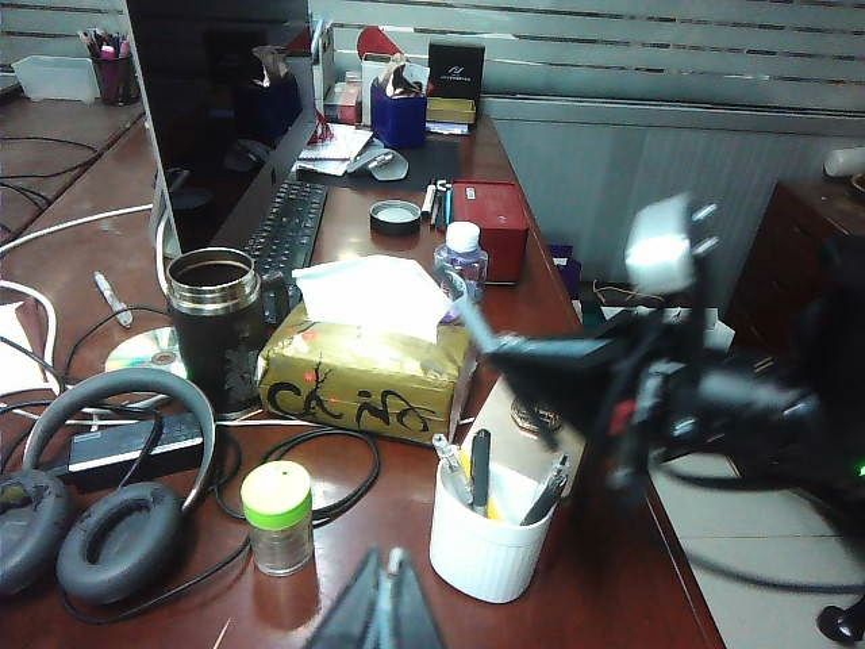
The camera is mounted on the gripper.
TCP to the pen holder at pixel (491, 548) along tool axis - 9.7 inches.
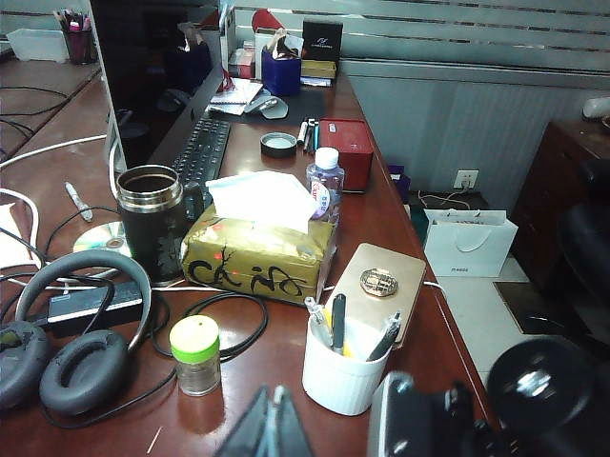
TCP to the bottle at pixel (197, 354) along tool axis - 10.5 inches.
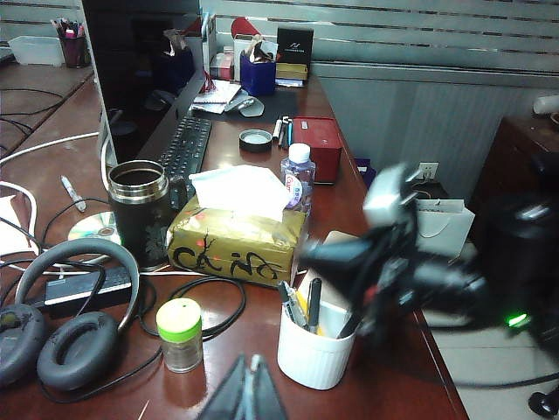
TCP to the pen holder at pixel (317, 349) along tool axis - 9.6 inches.
